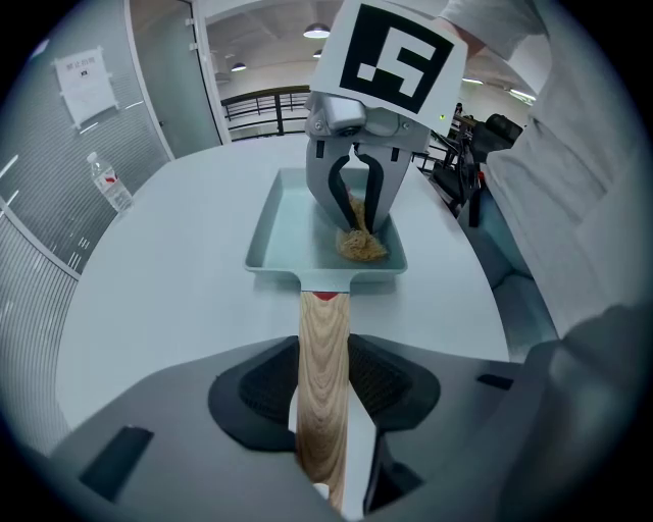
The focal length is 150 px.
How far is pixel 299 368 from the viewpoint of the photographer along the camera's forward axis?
0.094m

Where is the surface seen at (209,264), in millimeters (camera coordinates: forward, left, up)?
(173, 147, -4)

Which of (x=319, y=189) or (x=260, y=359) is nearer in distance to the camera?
(x=260, y=359)

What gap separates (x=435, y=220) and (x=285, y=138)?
480mm

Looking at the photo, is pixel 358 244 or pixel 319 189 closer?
pixel 319 189

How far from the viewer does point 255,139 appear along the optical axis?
1.342 feet

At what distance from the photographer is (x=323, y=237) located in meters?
0.201

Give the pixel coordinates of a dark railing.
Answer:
(255, 109)

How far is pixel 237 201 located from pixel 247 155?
0.212m

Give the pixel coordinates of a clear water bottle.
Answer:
(109,186)

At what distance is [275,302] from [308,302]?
5.8 centimetres

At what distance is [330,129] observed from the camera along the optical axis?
0.297 ft

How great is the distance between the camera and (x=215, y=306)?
146mm

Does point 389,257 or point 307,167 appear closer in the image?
point 307,167

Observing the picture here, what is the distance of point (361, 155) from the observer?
0.385 ft

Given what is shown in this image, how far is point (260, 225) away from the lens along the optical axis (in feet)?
0.557

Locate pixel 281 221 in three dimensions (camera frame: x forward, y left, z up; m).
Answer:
(0.214, 0.060, 0.057)

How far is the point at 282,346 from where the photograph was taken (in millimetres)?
84

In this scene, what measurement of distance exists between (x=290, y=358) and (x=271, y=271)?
0.078 meters
